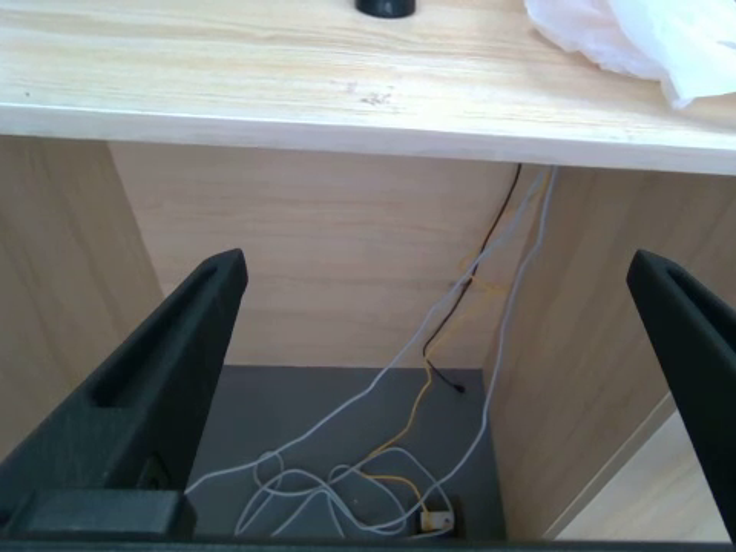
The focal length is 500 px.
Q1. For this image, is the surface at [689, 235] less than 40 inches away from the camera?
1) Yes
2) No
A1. 1

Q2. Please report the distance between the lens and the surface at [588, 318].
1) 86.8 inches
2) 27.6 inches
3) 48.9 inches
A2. 2

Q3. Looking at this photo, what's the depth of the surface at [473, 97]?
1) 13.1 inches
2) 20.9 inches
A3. 1

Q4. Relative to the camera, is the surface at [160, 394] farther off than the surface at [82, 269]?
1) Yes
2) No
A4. 2

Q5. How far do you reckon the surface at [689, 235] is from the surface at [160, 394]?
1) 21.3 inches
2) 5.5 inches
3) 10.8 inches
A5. 1

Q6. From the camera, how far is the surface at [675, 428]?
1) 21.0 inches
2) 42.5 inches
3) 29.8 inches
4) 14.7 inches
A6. 1

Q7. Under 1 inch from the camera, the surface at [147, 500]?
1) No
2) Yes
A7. 1

